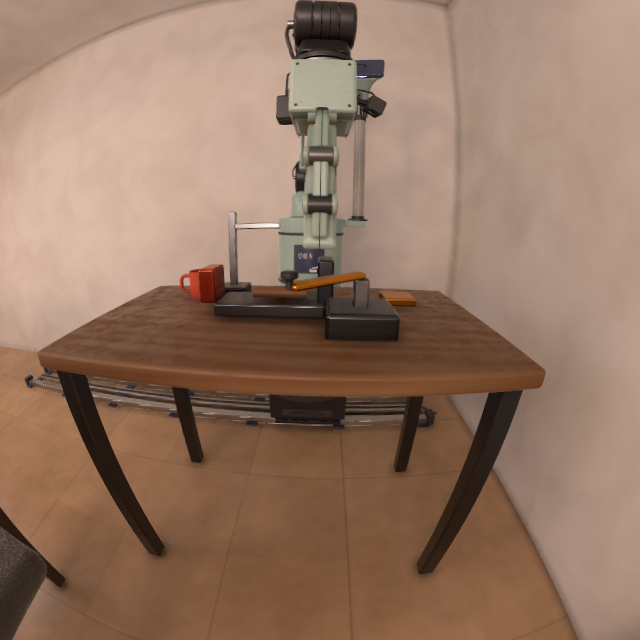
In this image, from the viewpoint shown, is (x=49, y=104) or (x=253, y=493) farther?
(x=49, y=104)

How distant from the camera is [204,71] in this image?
1.373 m

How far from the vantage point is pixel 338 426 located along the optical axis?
58.43 inches

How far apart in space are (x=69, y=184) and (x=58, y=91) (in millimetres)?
901

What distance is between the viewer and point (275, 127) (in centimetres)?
151.5

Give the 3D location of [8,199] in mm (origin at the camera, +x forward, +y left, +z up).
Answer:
(1562, 2793, 1080)

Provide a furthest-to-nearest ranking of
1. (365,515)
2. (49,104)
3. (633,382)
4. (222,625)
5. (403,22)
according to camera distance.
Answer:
(49,104) > (403,22) > (365,515) > (222,625) > (633,382)

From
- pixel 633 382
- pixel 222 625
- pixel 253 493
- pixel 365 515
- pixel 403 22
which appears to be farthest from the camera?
pixel 403 22

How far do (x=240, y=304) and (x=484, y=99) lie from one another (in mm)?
1562

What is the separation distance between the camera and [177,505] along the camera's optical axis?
947mm

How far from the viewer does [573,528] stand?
0.561 m

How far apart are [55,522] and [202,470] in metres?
0.718

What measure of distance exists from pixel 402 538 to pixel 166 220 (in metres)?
2.049

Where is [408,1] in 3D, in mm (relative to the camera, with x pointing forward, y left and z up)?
(1169, -584, 2101)

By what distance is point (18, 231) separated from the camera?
65.50 inches

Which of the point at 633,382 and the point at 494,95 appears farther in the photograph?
the point at 494,95

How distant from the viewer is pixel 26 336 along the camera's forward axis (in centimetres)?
198.1

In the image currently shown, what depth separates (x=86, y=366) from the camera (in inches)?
17.46

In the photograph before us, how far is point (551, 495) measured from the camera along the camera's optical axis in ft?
2.354

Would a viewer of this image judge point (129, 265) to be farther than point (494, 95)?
Yes

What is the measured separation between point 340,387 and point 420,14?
7.585 ft

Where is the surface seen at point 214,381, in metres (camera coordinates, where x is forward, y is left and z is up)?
(0.443, 0.161, -0.094)

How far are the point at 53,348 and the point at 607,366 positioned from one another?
136.4cm
